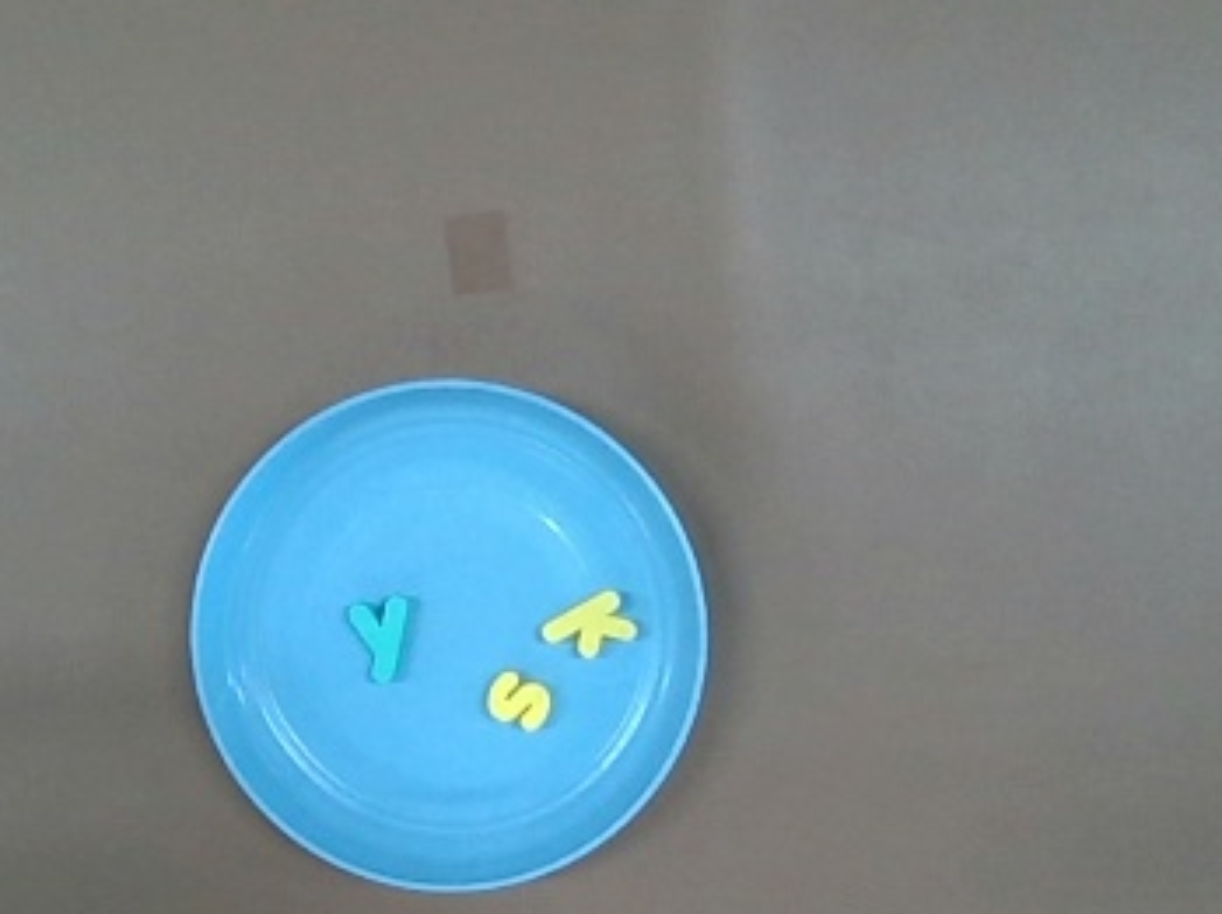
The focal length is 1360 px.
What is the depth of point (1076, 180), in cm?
52.0
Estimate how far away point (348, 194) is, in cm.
52.2
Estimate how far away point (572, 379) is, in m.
0.530
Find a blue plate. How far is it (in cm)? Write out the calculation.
Pixel: (474, 502)
Edge pixels: (190, 635), (705, 635)
Span in the image = 705 - 190 = 515 px
Real span ≈ 19.6 cm
Depth = focal length * real span / span in the image = 1360 * 19.6 / 515 = 51.8 cm
